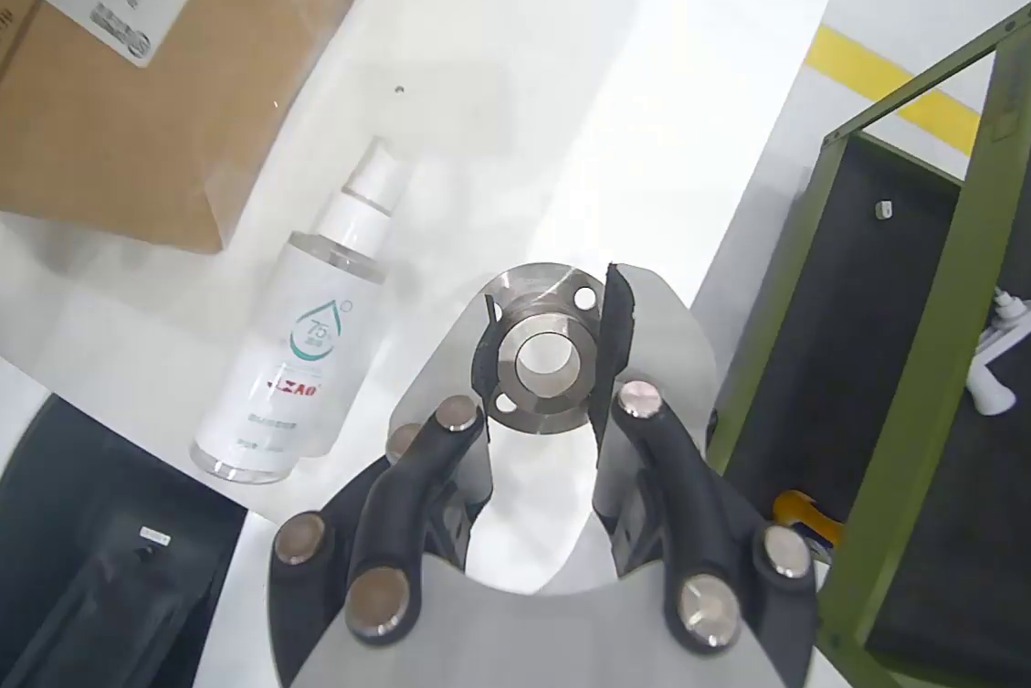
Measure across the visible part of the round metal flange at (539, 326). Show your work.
Actual size ≈ 4.8 cm
Opposite edges: (529, 432), (546, 263)
Size in the image = √((546 - 529)² + (432 - 263)²) = 170 px
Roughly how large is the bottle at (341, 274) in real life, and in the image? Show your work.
Actual size ≈ 14.7 cm
Opposite edges: (243, 483), (396, 158)
Size in the image = √((396 - 243)² + (483 - 158)²) = 359 px
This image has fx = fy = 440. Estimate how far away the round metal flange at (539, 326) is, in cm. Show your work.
Depth = focal length × actual size / size in the image = 440 × 4.8 / 170 = 12.4 cm
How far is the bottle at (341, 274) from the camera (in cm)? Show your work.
Depth = focal length × actual size / size in the image = 440 × 14.7 / 359 = 18.0 cm
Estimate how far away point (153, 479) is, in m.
0.533
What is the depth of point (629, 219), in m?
0.202
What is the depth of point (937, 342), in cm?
37.6
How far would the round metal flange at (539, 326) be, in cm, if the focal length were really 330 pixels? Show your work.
Depth = focal length × actual size / size in the image = 330 × 4.8 / 170 = 9.3 cm
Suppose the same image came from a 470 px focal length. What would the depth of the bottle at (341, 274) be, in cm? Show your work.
Depth = focal length × actual size / size in the image = 470 × 14.7 / 359 = 19.2 cm
